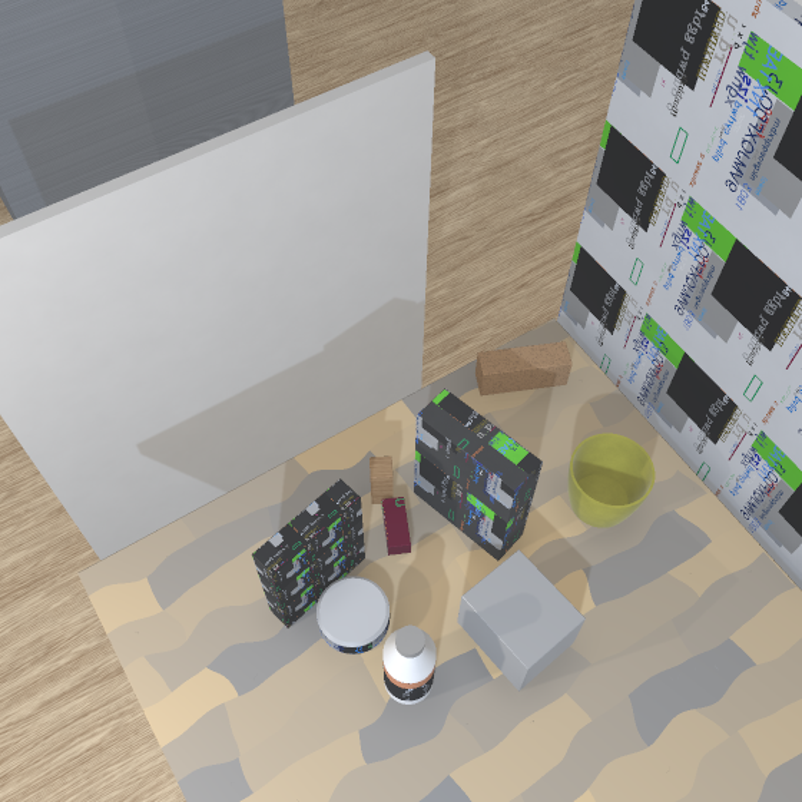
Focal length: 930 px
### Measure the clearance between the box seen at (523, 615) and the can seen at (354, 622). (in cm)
8.0

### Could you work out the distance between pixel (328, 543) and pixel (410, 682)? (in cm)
17.0

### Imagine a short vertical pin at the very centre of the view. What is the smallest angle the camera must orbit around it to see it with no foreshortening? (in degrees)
58

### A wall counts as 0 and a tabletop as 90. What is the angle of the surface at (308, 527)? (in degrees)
90

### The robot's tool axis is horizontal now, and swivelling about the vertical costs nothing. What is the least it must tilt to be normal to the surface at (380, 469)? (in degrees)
89

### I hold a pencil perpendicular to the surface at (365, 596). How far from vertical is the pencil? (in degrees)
0

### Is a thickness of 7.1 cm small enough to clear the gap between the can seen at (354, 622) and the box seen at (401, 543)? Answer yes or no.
no

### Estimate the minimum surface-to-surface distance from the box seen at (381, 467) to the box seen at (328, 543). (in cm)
5.9

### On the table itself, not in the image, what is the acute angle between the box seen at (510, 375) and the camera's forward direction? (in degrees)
81

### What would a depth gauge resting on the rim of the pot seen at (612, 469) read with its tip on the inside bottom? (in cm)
8.1

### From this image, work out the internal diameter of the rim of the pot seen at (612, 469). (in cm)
9.5

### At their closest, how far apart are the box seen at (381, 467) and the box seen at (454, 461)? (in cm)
2.7

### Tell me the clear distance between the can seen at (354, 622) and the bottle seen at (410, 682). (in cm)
2.4

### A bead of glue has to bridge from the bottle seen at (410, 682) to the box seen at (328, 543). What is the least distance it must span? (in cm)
11.3

